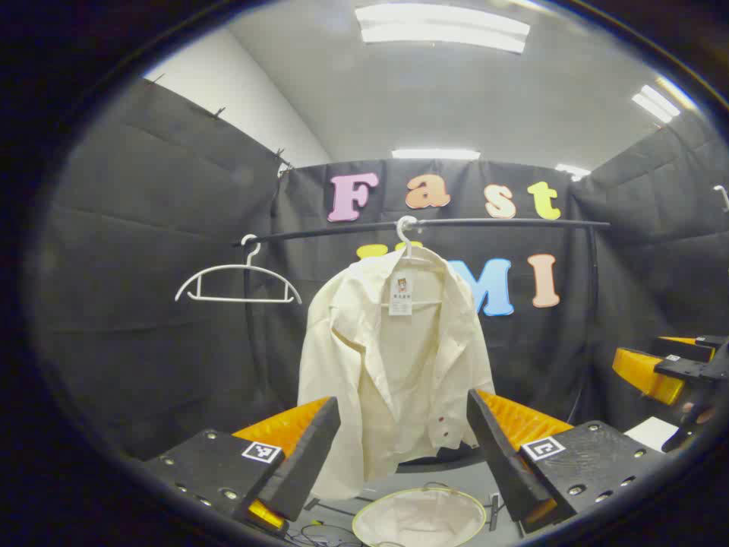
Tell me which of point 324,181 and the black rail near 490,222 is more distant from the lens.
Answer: point 324,181
